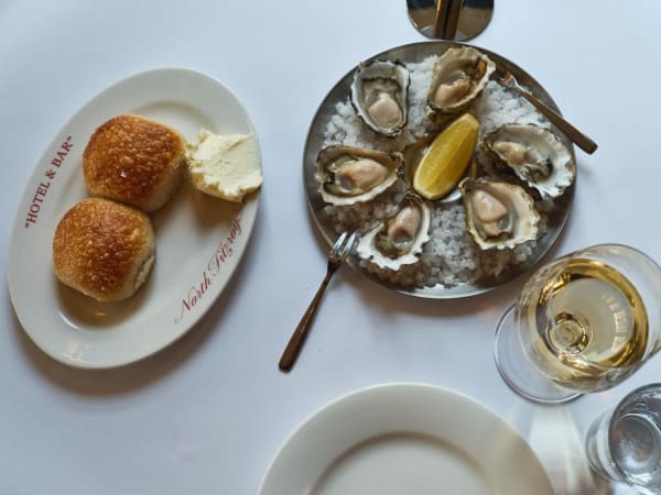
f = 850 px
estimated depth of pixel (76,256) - 75.1 centimetres
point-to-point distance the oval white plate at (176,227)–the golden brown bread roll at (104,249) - 7.4 centimetres
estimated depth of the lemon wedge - 74.4 centimetres
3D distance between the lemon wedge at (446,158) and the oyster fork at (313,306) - 17.5 centimetres
